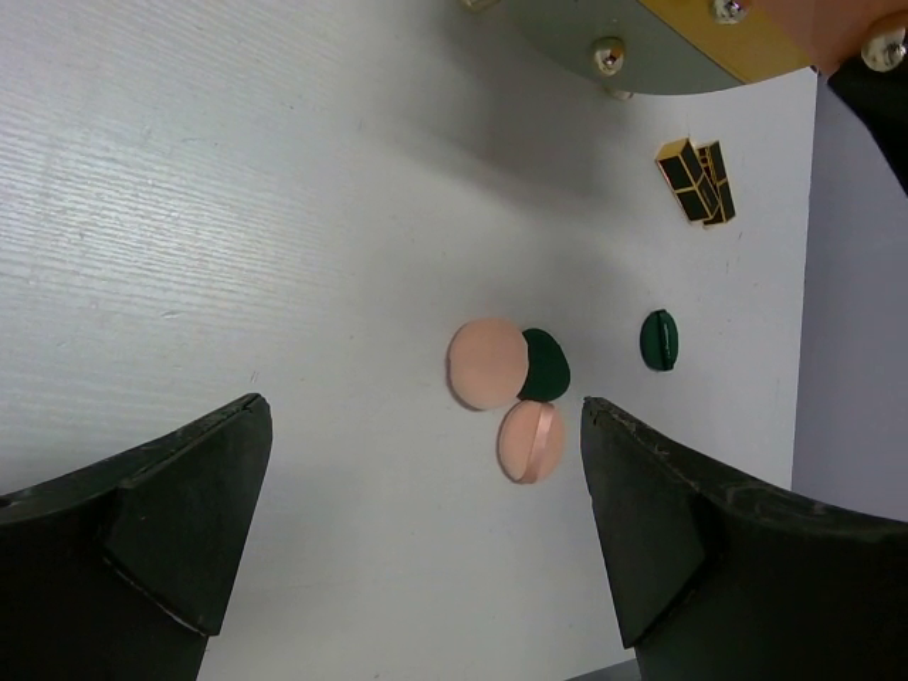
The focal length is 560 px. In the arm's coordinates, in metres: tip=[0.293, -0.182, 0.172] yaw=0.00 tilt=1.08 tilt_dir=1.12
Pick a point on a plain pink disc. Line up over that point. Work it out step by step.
Plain pink disc: pixel (487, 353)
Going straight down, the gripper lands at: (231, 389)
Offset right in the picture ~ 0.157 m
Offset up in the picture ~ 0.019 m
Picture right, in the arm's axes = (cos(yaw), sin(yaw)) = (cos(0.00), sin(0.00)) = (1.000, 0.000)
Picture up, in the arm's axes = (-sin(yaw), cos(yaw)) = (0.000, 1.000)
Move = offset right * picture right + offset up * picture up = 0.157 * (1.000, 0.000) + 0.019 * (0.000, 1.000) = (0.157, 0.019) m
Goal = tip + move = (0.293, -0.182) + (0.157, 0.019) = (0.450, -0.163) m
Length of the move = sqrt(0.157**2 + 0.019**2) = 0.158 m
Already lined up (within 0.02 m)? 0.158 >= 0.02, so no
